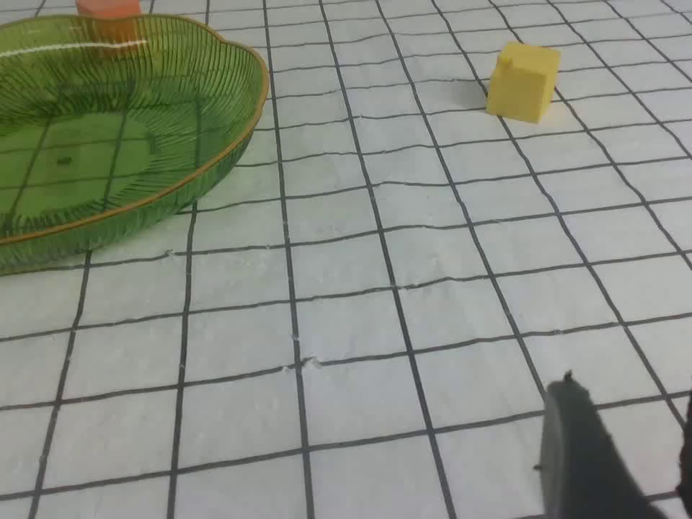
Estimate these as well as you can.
How far into the scene is pixel (455, 244), counting from the camera? (Unit: mm)
Approximately 328 millimetres
What's the range from the camera to pixel (26, 32)? (Unit: mm)
Approximately 450 millimetres
In this image, which is closer: pixel (377, 207) or pixel (42, 423)?
Pixel (42, 423)
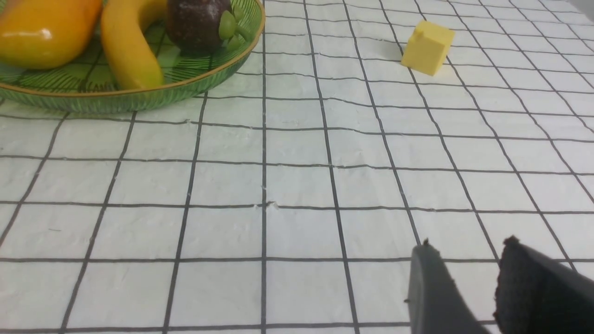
How far into the scene is pixel (208, 170), counting from the camera? (Unit: mm)
Approximately 287 millimetres
What's the range from the camera to pixel (93, 134)? (Unit: mm)
Approximately 300 millimetres
In this image, which is closer: pixel (167, 189) or pixel (472, 125)?
Pixel (167, 189)
